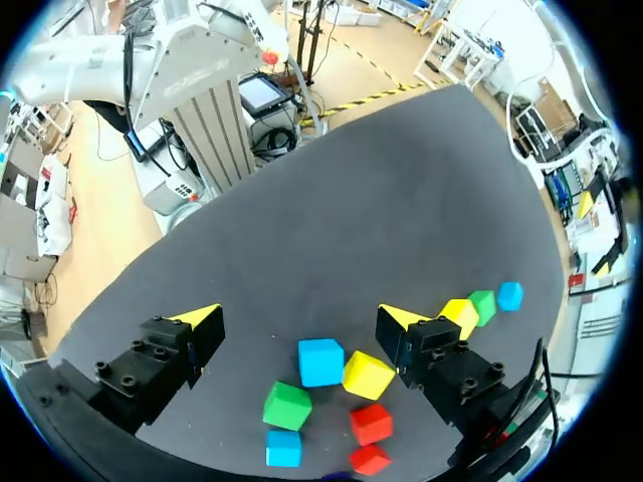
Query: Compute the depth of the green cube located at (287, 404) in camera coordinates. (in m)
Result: 0.119
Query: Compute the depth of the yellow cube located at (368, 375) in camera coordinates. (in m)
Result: 0.131
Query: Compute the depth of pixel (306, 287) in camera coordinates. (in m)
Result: 0.173
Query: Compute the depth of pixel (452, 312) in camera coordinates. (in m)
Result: 0.164
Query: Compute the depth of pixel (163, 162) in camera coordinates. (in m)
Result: 0.640
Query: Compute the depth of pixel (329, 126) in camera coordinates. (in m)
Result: 1.187
